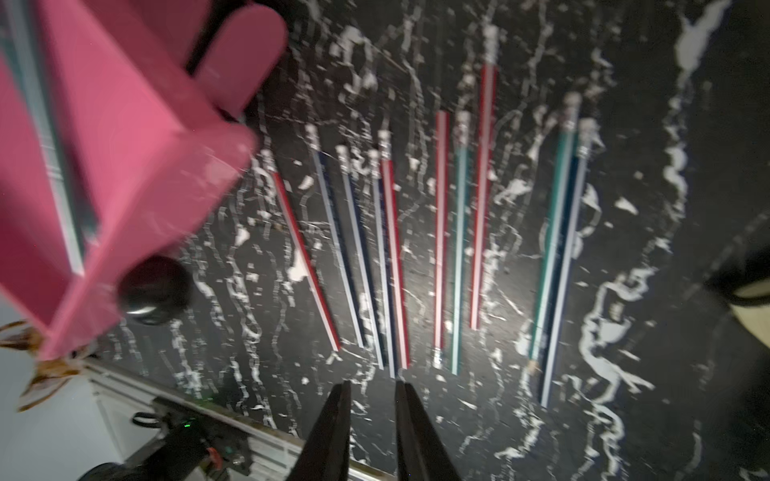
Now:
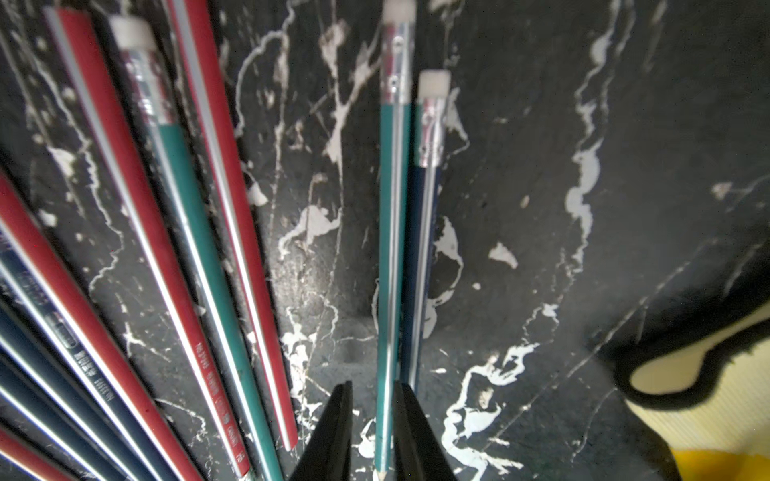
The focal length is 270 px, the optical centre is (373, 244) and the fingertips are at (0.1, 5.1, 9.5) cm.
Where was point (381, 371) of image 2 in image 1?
[543, 277]
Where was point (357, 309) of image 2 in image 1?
[531, 237]
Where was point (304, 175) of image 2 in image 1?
[516, 165]
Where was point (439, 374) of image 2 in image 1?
[581, 286]
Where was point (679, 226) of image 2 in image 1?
[752, 187]
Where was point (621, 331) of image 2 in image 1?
[726, 262]
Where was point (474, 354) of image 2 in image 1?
[607, 272]
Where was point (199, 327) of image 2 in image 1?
[443, 243]
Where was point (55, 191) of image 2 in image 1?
[405, 175]
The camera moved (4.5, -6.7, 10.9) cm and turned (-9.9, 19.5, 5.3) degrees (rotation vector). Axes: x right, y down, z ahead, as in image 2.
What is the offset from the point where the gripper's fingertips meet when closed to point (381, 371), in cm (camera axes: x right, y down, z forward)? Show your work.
Same point in image 1: (543, 277)
Lens distortion: small
With the camera's turn undone = (543, 277) rotated by (9.9, -19.5, -5.3) degrees = (434, 219)
Shift in y = 219 - 371 = -152 px
Pixels from centre = 219 - 244 = -25 px
Depth = (focal length * move down - pixels from centre * move ahead) / shift = (270 * (-6.7) - (-25) * 10.9) / (-152) = (-1809 - (-272.5)) / (-152) = -1536.5 / (-152) = 10.1 cm
Right of the camera: about 0.3 cm
Down from the camera: about 4.4 cm
From the fingertips = (right, down, depth) - fingertips = (0.3, 4.4, 10.1) - (0.1, 5.1, 9.5) = (0.2, -0.7, 0.6) cm
Is that point where the fingertips would close? maybe
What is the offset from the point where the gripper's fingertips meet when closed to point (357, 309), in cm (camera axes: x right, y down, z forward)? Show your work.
Same point in image 1: (531, 237)
Lens distortion: small
With the camera's turn undone = (531, 237) rotated by (9.9, -19.5, -5.3) degrees = (423, 184)
Shift in y = 184 - 309 = -125 px
Pixels from centre = 184 - 244 = -60 px
Depth = (focal length * move down - pixels from centre * move ahead) / shift = (270 * (-6.7) - (-60) * 10.9) / (-125) = (-1809 - (-654)) / (-125) = -1155 / (-125) = 9.2 cm
Right of the camera = (x - centre x) * depth / focal length = (357 - 373) * 9.2 / 270 = -0.5 cm
Down from the camera = (y - centre y) * depth / focal length = (309 - 244) * 9.2 / 270 = 2.2 cm
From the fingertips = (right, down, depth) - fingertips = (-0.5, 2.2, 9.2) - (0.1, 5.1, 9.5) = (-0.6, -2.9, -0.3) cm
Is that point where the fingertips would close? no
